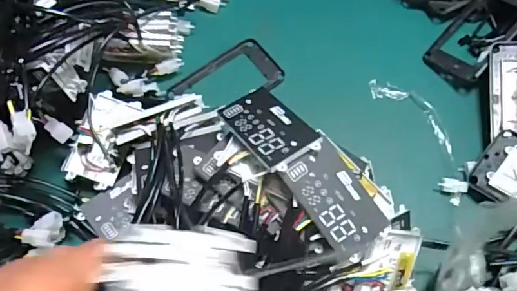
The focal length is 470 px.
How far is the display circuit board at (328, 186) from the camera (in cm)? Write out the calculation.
Opposite edges: (303, 155), (367, 243)
True span: about 10.5 cm
Span in pixels = sqrt((367 - 303)^2 + (243 - 155)^2) = 109 px
Distance from the camera = focal length * true span / span in pixels = 470 * 10.5 / 109 = 45.3 cm
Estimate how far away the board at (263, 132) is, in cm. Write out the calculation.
Opposite edges: (237, 99), (297, 157)
True span: about 8.6 cm
Span in pixels = sqrt((297 - 237)^2 + (157 - 99)^2) = 83 px
Distance from the camera = focal length * true span / span in pixels = 470 * 8.6 / 83 = 48.7 cm
